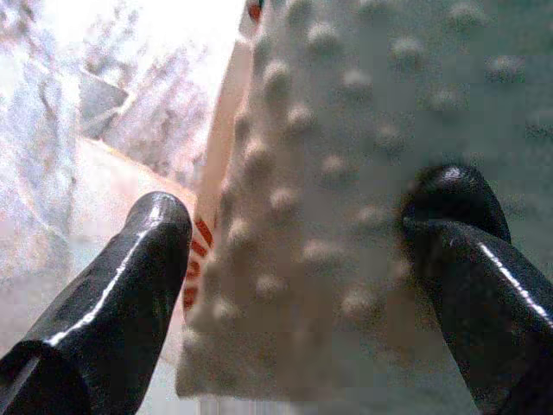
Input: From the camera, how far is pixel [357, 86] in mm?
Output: approx. 91 millimetres
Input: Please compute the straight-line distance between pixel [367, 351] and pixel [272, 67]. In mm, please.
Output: approx. 81 millimetres
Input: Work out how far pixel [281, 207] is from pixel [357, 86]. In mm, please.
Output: approx. 37 millimetres
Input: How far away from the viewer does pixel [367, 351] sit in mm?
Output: approx. 98 millimetres
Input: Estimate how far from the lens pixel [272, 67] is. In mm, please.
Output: approx. 94 millimetres
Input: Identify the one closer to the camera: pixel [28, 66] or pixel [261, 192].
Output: pixel [261, 192]
